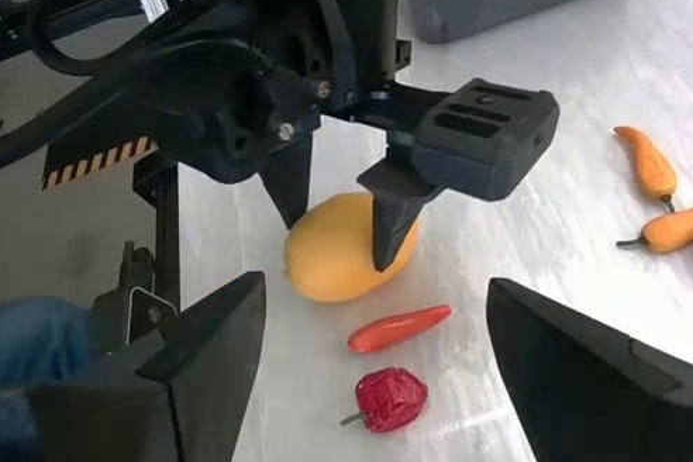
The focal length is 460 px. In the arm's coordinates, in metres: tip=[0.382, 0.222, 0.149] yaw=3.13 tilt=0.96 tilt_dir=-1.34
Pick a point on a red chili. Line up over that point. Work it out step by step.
Red chili: pixel (390, 392)
Going straight down, the gripper lands at: (457, 401)
Gap right in the image ≈ -0.028 m
Gap up in the image ≈ 0.002 m
Image right, in the arm's axes = (cos(yaw), sin(yaw)) = (cos(3.13), sin(3.13)) = (-1.000, 0.012)
Image up, in the arm's axes = (-sin(yaw), cos(yaw)) = (-0.012, -1.000)
Move = gap right × image right + gap up × image up = -0.028 × (-1.000, 0.012) + 0.002 × (-0.012, -1.000) = (0.028, -0.002) m
Goal = tip + move = (0.382, 0.222) + (0.028, -0.002) = (0.410, 0.220) m
Length of the move = √(0.028² + (-0.002)²) = 0.028 m
Lined up already (within 0.02 m)? 0.028 ≥ 0.02, so no
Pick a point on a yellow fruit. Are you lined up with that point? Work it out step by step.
Yellow fruit: pixel (331, 272)
Going straight down, the gripper lands at: (457, 401)
Gap right in the image ≈ -0.051 m
Gap up in the image ≈ 0.057 m
Image right, in the arm's axes = (cos(yaw), sin(yaw)) = (cos(3.13), sin(3.13)) = (-1.000, 0.012)
Image up, in the arm's axes = (-sin(yaw), cos(yaw)) = (-0.012, -1.000)
Move = gap right × image right + gap up × image up = -0.051 × (-1.000, 0.012) + 0.057 × (-0.012, -1.000) = (0.050, -0.058) m
Goal = tip + move = (0.382, 0.222) + (0.050, -0.058) = (0.432, 0.164) m
Length of the move = √(0.050² + (-0.058)²) = 0.077 m
Lined up (within 0.02 m)? 0.077 ≥ 0.02, so no
